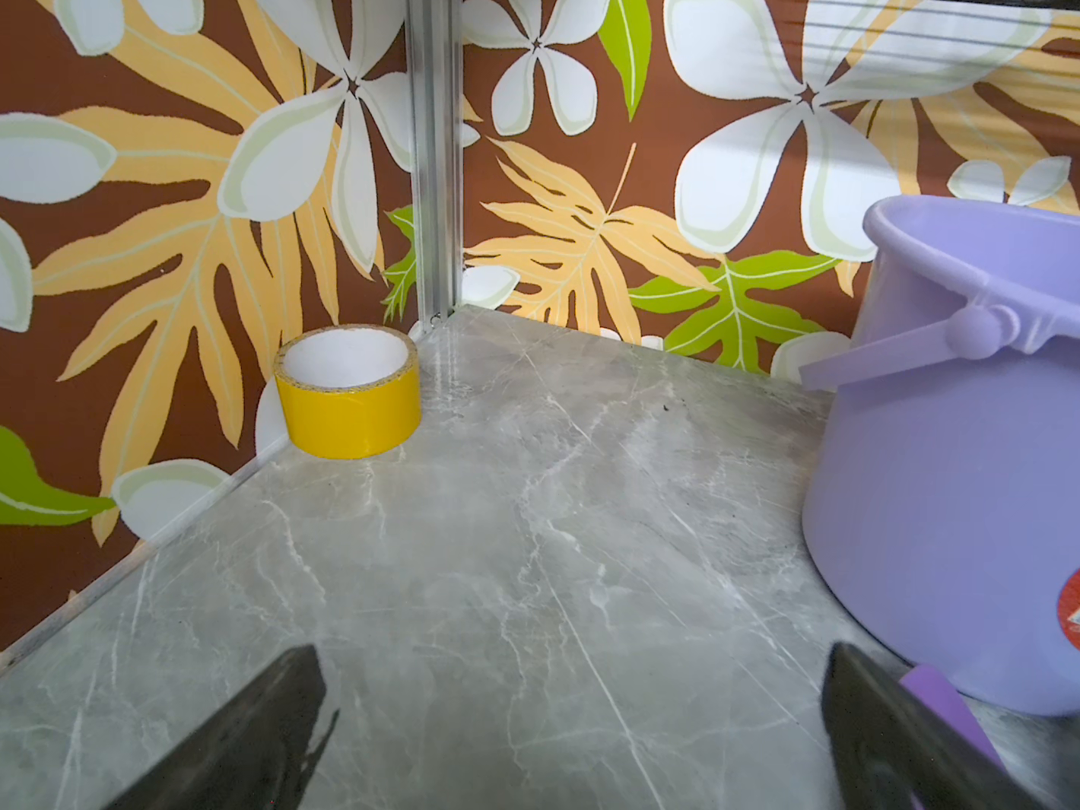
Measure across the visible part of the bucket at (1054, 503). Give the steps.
True span ~ 23.8 cm
Edges: (1051, 214), (1051, 714)
Span in pixels = 714 - 214 = 500 px
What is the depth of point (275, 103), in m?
0.33
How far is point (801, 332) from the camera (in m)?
0.49
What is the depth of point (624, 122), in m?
0.45
